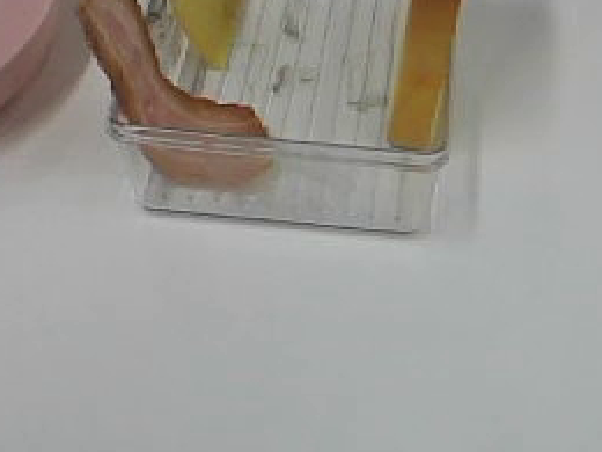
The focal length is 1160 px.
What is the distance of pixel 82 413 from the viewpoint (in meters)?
0.410

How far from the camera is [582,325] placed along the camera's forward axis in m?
0.436

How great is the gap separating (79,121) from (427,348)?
19.1 centimetres

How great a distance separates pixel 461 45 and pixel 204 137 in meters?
0.164

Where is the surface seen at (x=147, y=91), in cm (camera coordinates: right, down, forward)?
(-5.9, -5.2, 45.7)

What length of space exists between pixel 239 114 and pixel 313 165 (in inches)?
1.81

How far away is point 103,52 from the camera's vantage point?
17.58 inches

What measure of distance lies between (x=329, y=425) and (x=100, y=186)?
15.1 cm

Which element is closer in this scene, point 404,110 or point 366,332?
point 366,332

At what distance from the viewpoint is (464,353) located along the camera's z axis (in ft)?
1.403

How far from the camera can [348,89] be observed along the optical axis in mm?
533

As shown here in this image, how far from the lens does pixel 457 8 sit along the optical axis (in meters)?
0.442

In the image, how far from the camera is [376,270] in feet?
1.498

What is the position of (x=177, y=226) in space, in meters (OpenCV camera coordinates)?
(-0.050, 0.000, 0.472)

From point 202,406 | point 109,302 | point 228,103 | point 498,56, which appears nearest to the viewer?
point 202,406

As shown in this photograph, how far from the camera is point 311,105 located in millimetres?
524

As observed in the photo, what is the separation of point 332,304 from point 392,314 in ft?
0.077

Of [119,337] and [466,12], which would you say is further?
[466,12]

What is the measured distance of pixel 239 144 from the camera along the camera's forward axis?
17.66 inches

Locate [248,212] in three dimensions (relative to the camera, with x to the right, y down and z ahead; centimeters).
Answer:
(-2.1, -0.6, 47.2)

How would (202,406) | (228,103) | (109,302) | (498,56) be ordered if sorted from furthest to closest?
(498,56)
(228,103)
(109,302)
(202,406)

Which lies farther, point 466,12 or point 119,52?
point 466,12

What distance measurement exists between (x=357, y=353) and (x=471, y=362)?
0.042 meters
